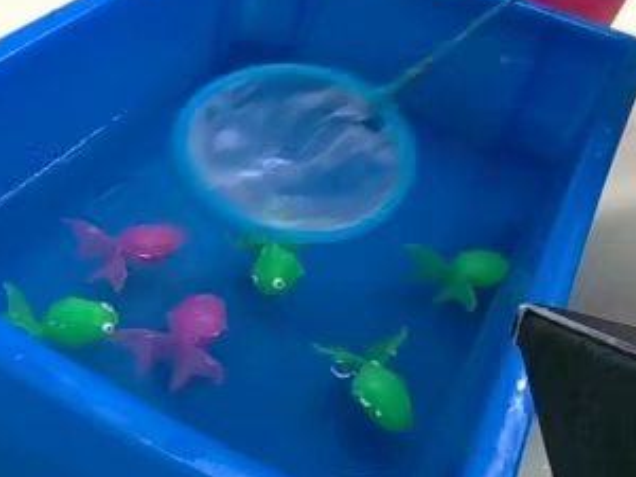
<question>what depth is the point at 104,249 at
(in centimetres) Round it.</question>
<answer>Estimated at 29 cm.</answer>
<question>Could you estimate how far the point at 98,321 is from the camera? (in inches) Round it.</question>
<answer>The depth is 10 in.</answer>
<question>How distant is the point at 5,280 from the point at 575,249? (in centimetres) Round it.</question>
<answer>Just about 18 cm.</answer>
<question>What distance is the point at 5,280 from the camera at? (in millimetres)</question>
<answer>It's about 272 mm away.</answer>
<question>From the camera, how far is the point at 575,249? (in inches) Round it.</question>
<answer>Close to 10 in.</answer>
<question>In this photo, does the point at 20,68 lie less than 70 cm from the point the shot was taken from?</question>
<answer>Yes</answer>
